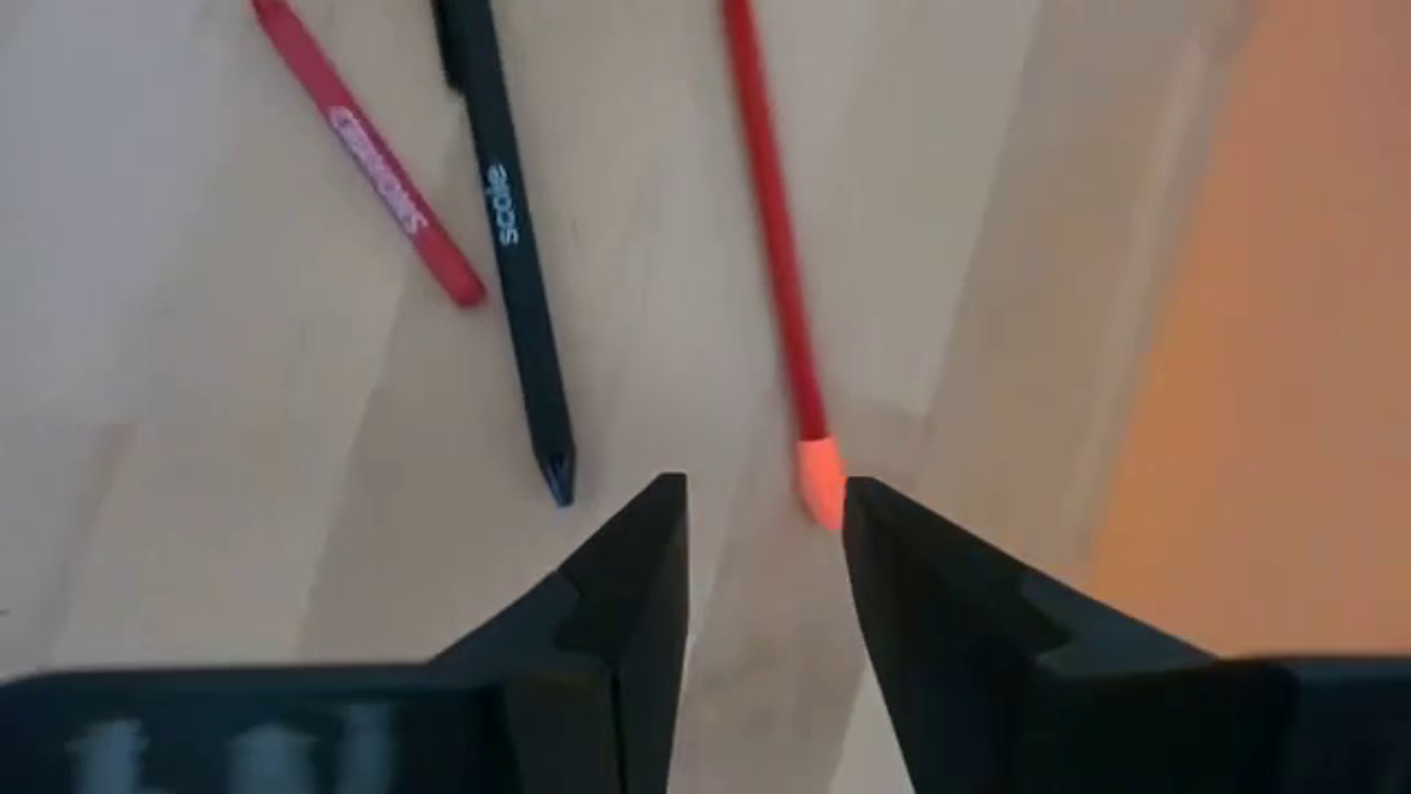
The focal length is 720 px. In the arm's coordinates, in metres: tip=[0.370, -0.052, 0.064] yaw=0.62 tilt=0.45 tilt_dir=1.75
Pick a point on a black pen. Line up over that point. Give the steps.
Black pen: pixel (505, 232)
Going straight down, the gripper lands at: (687, 477)
Gap right in the image ≈ -0.045 m
Gap up in the image ≈ 0.058 m
Image right, in the arm's axes = (cos(yaw), sin(yaw)) = (cos(0.62), sin(0.62)) = (0.814, 0.581)
Image up, in the arm's axes = (-sin(yaw), cos(yaw)) = (-0.581, 0.814)
Move = gap right * image right + gap up * image up = -0.045 * (0.814, 0.581) + 0.058 * (-0.581, 0.814) = (-0.070, 0.021) m
Target = tip + move = (0.370, -0.052) + (-0.070, 0.021) = (0.300, -0.031) m
Distance to move = sqrt((-0.070)^2 + 0.021^2) = 0.073 m
Lined up before the move (within 0.02 m)? 0.073 >= 0.02, so no
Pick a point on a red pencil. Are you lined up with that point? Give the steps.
Red pencil: pixel (777, 239)
Going straight down, the gripper lands at: (687, 477)
Gap right in the image ≈ 0.023 m
Gap up in the image ≈ 0.061 m
Image right, in the arm's axes = (cos(yaw), sin(yaw)) = (cos(0.62), sin(0.62)) = (0.814, 0.581)
Image up, in the arm's axes = (-sin(yaw), cos(yaw)) = (-0.581, 0.814)
Move = gap right * image right + gap up * image up = 0.023 * (0.814, 0.581) + 0.061 * (-0.581, 0.814) = (-0.017, 0.063) m
Target = tip + move = (0.370, -0.052) + (-0.017, 0.063) = (0.353, 0.011) m
Distance to move = sqrt((-0.017)^2 + 0.063^2) = 0.065 m
Lined up (within 0.02 m)? 0.065 >= 0.02, so no
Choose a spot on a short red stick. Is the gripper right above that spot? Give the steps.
Short red stick: pixel (362, 144)
Going straight down, the gripper lands at: (687, 477)
Gap right in the image ≈ -0.077 m
Gap up in the image ≈ 0.077 m
Image right, in the arm's axes = (cos(yaw), sin(yaw)) = (cos(0.62), sin(0.62)) = (0.814, 0.581)
Image up, in the arm's axes = (-sin(yaw), cos(yaw)) = (-0.581, 0.814)
Move = gap right * image right + gap up * image up = -0.077 * (0.814, 0.581) + 0.077 * (-0.581, 0.814) = (-0.107, 0.018) m
Target = tip + move = (0.370, -0.052) + (-0.107, 0.018) = (0.263, -0.034) m
Distance to move = sqrt((-0.107)^2 + 0.018^2) = 0.109 m
Lined up (within 0.02 m)? 0.109 >= 0.02, so no
